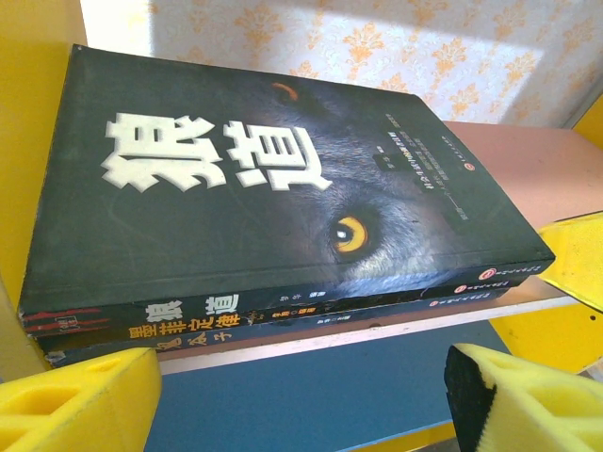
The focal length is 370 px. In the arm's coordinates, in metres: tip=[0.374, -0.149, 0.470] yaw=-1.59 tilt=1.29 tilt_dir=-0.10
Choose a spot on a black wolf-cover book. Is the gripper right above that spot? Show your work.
Black wolf-cover book: at (284, 188)
Where the gripper would land: (289, 385)
Error right in the image ≈ -0.006 m
Error up in the image ≈ 0.080 m
Image right, in the arm's axes = (cos(yaw), sin(yaw)) = (cos(-1.59), sin(-1.59)) = (-0.019, -1.000)
Image up, in the arm's axes = (-sin(yaw), cos(yaw)) = (1.000, -0.019)
Move = error right × image right + error up × image up = -0.006 × (-0.019, -1.000) + 0.080 × (1.000, -0.019) = (0.080, 0.004) m
Goal = tip + move = (0.374, -0.149) + (0.080, 0.004) = (0.454, -0.145) m
Distance to move = √(0.080² + 0.004²) = 0.080 m
Lined up (within 0.02 m)? 0.080 ≥ 0.02, so no
